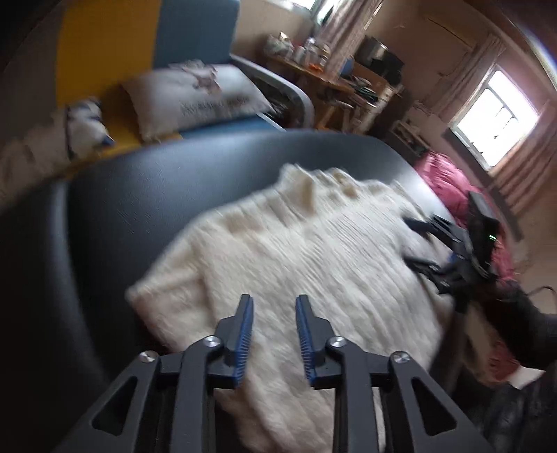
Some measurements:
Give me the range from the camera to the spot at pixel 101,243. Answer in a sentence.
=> I'd say 0.15 metres.
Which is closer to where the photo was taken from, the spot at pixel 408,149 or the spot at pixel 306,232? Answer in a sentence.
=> That would be the spot at pixel 306,232.
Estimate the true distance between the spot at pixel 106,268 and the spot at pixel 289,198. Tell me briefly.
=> Just about 0.20 metres.
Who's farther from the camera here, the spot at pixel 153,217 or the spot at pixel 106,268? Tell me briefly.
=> The spot at pixel 153,217.
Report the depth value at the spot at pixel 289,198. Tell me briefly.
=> Estimated at 0.23 metres.
